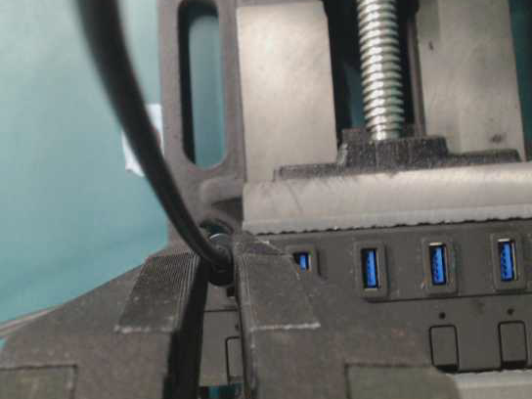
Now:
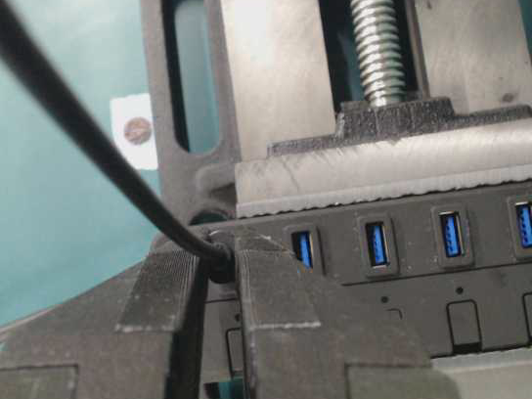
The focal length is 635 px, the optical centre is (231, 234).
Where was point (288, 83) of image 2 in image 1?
[296, 109]
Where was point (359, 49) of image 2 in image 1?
[364, 84]
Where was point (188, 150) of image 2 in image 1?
[194, 162]
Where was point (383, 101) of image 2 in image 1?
[384, 134]
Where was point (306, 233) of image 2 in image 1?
[306, 254]
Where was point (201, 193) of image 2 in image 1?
[205, 204]
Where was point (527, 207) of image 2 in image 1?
[508, 244]
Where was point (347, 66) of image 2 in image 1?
[349, 94]
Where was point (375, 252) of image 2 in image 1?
[368, 276]
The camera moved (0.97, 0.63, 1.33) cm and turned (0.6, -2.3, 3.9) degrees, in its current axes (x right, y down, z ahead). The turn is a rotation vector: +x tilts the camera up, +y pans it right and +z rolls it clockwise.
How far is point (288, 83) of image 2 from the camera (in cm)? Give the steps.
Same point in image 1: (296, 109)
Lens distortion: small
Corrected for the turn = (296, 109) rotated by (-0.6, 2.3, -3.9) degrees = (313, 110)
Disparity in y = 110 - 83 = 27 px
Pixels from centre = 110 - 234 = -124 px
Depth = (focal length × move down - pixels from centre × move ahead) / disparity = (635 × 0.63 - (-124) × 1.33) / 27 = (400.05 - (-164.92)) / 27 = 564.97 / 27 = 20.9 cm
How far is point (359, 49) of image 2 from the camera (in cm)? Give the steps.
Same point in image 1: (364, 84)
Lens distortion: small
Corrected for the turn = (364, 84) rotated by (-0.6, 2.3, -3.9) degrees = (380, 80)
Disparity in y = 80 - 49 = 31 px
Pixels from centre = 80 - 234 = -154 px
Depth = (focal length × move down - pixels from centre × move ahead) / disparity = (635 × 0.63 - (-154) × 1.33) / 31 = (400.05 - (-204.82)) / 31 = 604.87 / 31 = 19.5 cm
